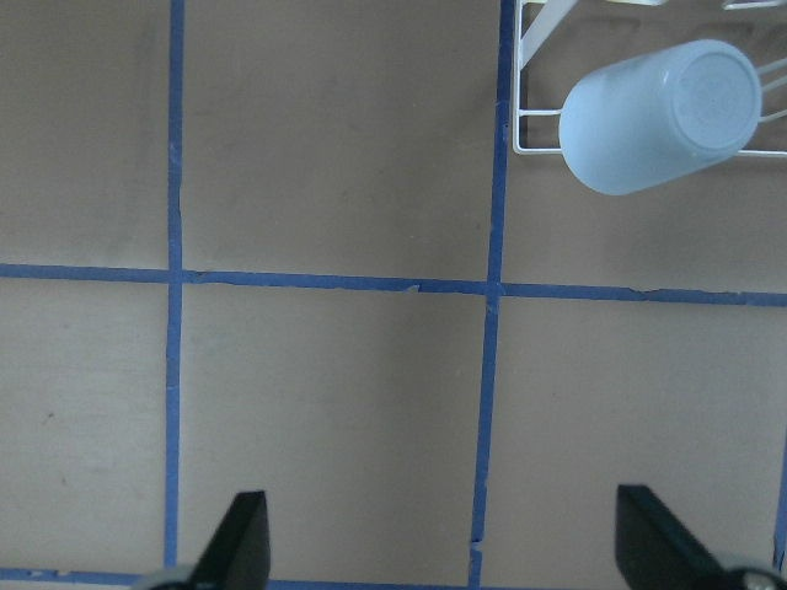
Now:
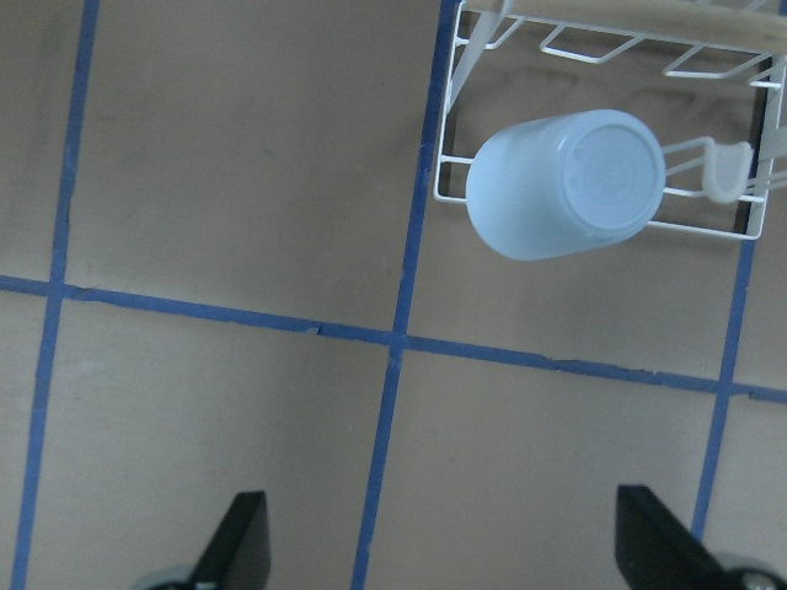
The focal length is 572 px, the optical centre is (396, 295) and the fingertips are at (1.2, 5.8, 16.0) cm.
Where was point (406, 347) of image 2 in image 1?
[501, 294]
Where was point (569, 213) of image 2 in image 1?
[681, 138]
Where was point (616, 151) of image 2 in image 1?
[718, 77]
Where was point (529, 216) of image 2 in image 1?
[637, 148]
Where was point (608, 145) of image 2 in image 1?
[710, 72]
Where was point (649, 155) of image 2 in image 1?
[747, 77]
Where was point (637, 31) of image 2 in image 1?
out of view
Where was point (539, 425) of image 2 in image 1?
[633, 354]
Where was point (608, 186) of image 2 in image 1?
[712, 109]
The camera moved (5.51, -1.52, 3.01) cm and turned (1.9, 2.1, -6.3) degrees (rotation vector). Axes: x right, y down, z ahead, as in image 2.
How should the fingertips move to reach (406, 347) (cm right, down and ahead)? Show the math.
In image 1: (501, 294)
Lens distortion: small
Corrected for the turn = (501, 294) rotated by (-1.9, -2.1, 6.3) degrees = (478, 323)
Shift in x = 478 − 406 = 72 px
Pixels from centre = 478 − 396 = 82 px
Depth = (focal length × move right − pixels from centre × move ahead) ÷ shift = (572 × 5.51 − 82 × 3.01) ÷ 72 = (3151.72 − 246.82) ÷ 72 = 2904.9 ÷ 72 = 40.3 cm
Right of the camera = (x − centre x) × depth ÷ focal length = (406 − 396) × 40.3 ÷ 572 = 0.7 cm
Down from the camera = (y − centre y) × depth ÷ focal length = (347 − 295) × 40.3 ÷ 572 = 3.7 cm
Offset = (right, down, depth) − fingertips = (0.7, 3.7, 40.3) − (1.2, 5.8, 16.0) = (-0.5, -2.1, 24.3) cm
Between the fingers? no
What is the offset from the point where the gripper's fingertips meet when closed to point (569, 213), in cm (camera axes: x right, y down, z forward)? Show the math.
In image 1: (681, 138)
Lens distortion: small
Corrected for the turn = (681, 138) rotated by (-1.9, -2.1, 6.3) degrees = (667, 191)
Shift in x = 667 − 569 = 98 px
Pixels from centre = 667 − 396 = 271 px
Depth = (focal length × move right − pixels from centre × move ahead) ÷ shift = (572 × 5.51 − 271 × 3.01) ÷ 98 = (3151.72 − 815.71) ÷ 98 = 2336.01 ÷ 98 = 23.8 cm
Right of the camera = (x − centre x) × depth ÷ focal length = (569 − 396) × 23.8 ÷ 572 = 7.2 cm
Down from the camera = (y − centre y) × depth ÷ focal length = (213 − 295) × 23.8 ÷ 572 = -3.4 cm
Offset = (right, down, depth) − fingertips = (7.2, -3.4, 23.8) − (1.2, 5.8, 16.0) = (6.0, -9.2, 7.8) cm
Between the fingers? no
